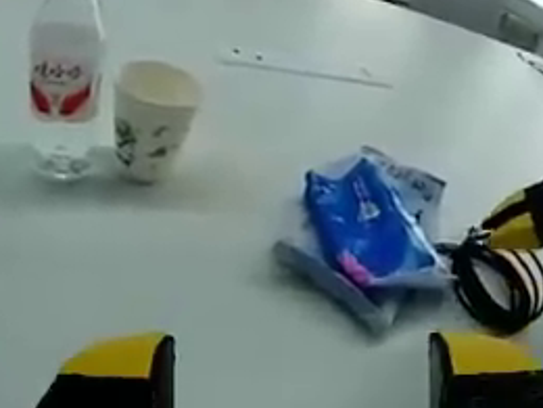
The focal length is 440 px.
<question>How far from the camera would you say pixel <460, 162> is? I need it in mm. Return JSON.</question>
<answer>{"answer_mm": 560}</answer>
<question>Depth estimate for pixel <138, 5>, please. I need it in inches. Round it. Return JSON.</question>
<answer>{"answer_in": 25}</answer>
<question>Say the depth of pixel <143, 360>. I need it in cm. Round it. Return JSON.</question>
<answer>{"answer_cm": 10}</answer>
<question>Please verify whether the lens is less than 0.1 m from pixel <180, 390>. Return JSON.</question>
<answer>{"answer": false}</answer>
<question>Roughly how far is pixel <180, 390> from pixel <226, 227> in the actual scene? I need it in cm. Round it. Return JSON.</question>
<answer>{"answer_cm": 14}</answer>
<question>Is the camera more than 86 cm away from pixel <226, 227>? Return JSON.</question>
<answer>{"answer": false}</answer>
